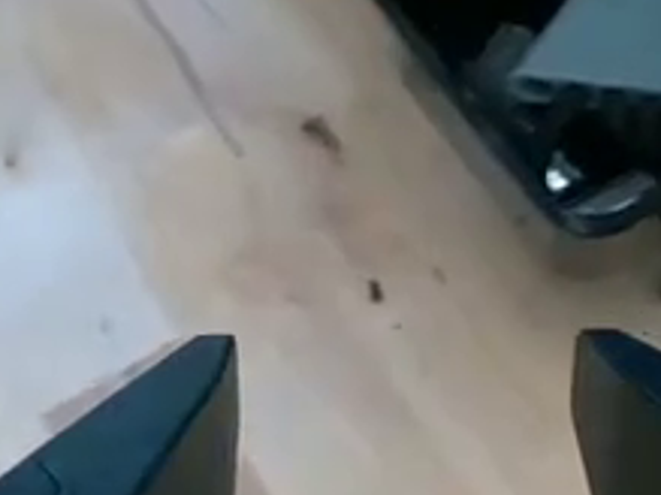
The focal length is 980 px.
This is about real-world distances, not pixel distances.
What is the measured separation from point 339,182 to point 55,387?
4.11 inches

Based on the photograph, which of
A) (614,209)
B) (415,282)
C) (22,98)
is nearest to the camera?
(614,209)

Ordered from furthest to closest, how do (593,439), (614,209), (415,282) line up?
(415,282)
(614,209)
(593,439)

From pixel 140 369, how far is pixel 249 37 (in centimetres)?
12.7

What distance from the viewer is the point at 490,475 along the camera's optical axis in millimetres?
254

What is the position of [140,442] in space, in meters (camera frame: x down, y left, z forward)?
(0.015, 0.015, 0.078)

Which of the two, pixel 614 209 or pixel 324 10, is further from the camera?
pixel 324 10

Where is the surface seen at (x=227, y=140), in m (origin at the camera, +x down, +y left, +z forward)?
(-0.035, 0.034, 0.319)

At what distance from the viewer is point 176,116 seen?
326mm

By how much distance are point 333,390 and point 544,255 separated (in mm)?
73

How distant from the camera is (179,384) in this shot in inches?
3.56

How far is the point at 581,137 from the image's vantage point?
21.9cm

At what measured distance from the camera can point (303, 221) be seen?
0.981ft

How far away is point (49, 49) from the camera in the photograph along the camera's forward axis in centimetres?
34.8

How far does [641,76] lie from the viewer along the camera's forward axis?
0.714 ft

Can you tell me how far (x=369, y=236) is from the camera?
0.965 feet

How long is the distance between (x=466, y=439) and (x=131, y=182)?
134 millimetres

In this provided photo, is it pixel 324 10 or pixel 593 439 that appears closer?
pixel 593 439

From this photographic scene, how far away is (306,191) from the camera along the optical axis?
1.000ft

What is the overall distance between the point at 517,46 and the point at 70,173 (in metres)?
0.159

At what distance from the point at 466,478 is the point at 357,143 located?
113 millimetres

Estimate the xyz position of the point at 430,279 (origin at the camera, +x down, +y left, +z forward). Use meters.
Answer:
(0.009, -0.029, 0.285)

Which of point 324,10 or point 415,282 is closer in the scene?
point 415,282
